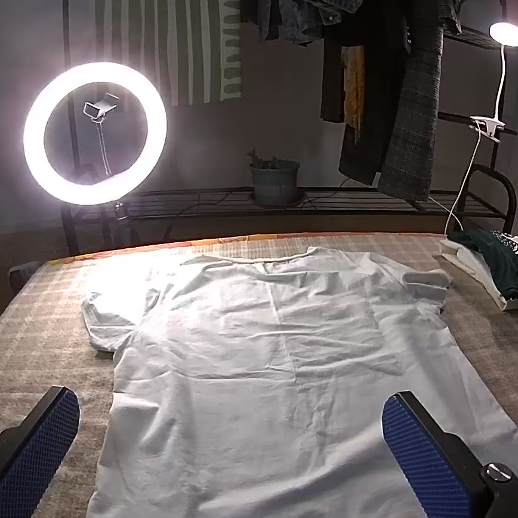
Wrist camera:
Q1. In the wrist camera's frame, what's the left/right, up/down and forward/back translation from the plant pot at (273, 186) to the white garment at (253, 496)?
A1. 114 millimetres to the left, 453 millimetres down, 757 millimetres back.

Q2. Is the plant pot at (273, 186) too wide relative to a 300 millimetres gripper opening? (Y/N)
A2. N.

